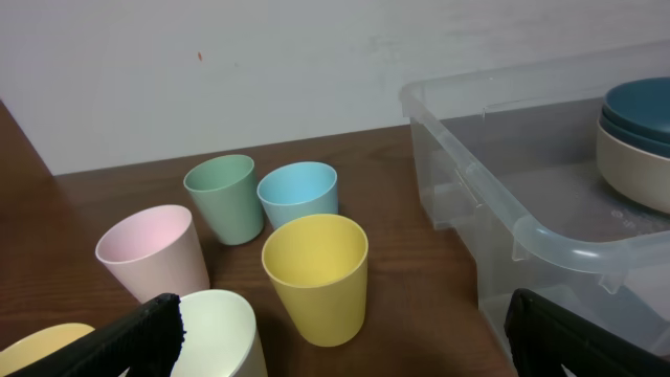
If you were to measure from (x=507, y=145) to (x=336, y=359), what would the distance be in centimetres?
30.3

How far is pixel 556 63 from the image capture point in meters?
0.358

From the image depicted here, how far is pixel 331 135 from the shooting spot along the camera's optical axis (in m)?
0.604

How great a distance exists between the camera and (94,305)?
0.338 meters

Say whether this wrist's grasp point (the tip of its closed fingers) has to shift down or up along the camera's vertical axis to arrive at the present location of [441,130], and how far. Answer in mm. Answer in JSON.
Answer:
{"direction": "up", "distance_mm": 78}

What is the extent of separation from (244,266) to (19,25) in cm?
51.7

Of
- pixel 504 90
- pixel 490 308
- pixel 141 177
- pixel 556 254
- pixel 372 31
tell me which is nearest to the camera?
pixel 556 254

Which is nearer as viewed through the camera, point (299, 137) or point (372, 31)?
point (372, 31)

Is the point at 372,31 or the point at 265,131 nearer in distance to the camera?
the point at 372,31

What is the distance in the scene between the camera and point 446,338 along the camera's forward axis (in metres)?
0.258

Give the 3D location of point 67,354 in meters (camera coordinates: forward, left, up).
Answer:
(0.062, 0.050, -0.031)

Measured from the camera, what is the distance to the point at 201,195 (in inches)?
13.30

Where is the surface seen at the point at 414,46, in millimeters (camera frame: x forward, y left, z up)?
(523, -118, 221)

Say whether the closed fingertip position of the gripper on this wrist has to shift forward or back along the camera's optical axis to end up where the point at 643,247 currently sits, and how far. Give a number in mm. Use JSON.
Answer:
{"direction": "forward", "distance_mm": 45}

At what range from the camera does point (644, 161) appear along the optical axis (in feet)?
0.965

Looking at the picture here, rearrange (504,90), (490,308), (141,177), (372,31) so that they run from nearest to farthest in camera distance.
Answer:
(490,308)
(504,90)
(372,31)
(141,177)

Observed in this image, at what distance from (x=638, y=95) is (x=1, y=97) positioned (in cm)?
89.4

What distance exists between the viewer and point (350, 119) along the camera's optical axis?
587 mm

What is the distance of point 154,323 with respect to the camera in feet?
0.270

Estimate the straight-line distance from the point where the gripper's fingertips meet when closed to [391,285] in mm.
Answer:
226

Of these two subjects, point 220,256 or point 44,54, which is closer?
point 220,256

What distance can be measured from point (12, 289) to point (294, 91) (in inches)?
17.28

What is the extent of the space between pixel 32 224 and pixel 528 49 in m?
0.789

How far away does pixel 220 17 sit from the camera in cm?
49.8

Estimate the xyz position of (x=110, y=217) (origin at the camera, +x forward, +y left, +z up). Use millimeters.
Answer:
(475, 320, -39)

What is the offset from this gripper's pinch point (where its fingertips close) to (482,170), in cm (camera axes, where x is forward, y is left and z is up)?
(10.6, -8.7, 4.5)

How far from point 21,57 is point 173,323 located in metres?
0.668
